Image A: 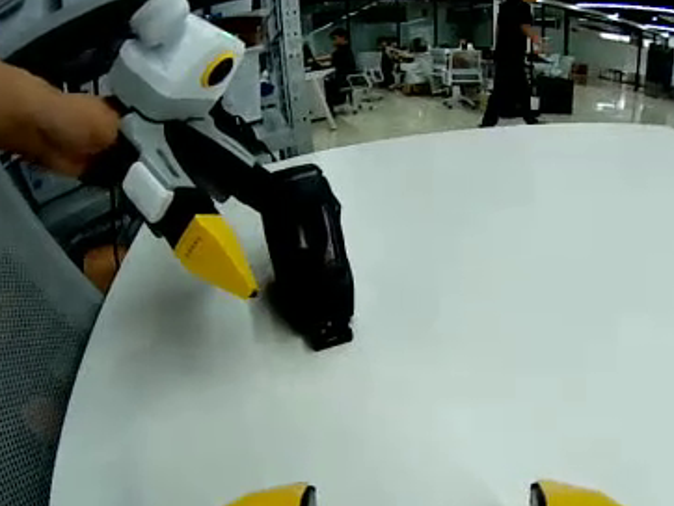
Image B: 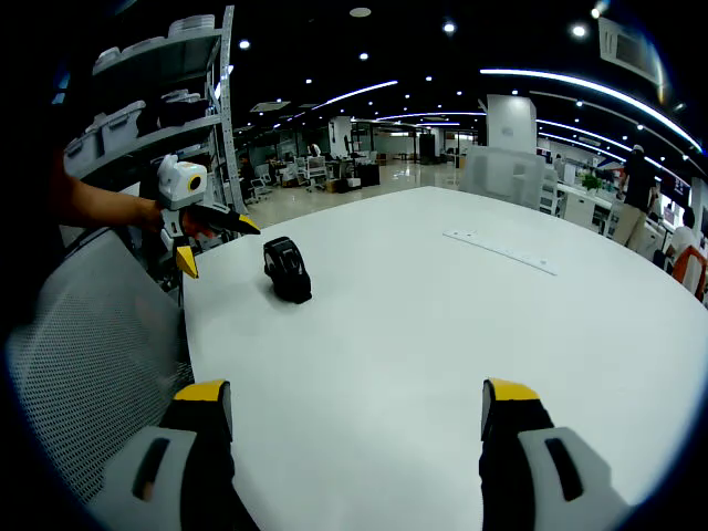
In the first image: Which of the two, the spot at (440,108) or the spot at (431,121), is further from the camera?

The spot at (440,108) is the farther one.

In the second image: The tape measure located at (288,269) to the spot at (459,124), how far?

About 6.71 metres apart.

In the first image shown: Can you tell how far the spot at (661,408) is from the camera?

The depth is 0.13 metres.

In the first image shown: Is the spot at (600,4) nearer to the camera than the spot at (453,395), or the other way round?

The spot at (453,395) is the nearer one.

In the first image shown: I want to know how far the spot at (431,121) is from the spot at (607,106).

About 2.35 metres, straight-line.

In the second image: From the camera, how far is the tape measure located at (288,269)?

Roughly 0.34 metres.

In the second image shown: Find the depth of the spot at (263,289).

About 0.39 metres from the camera.

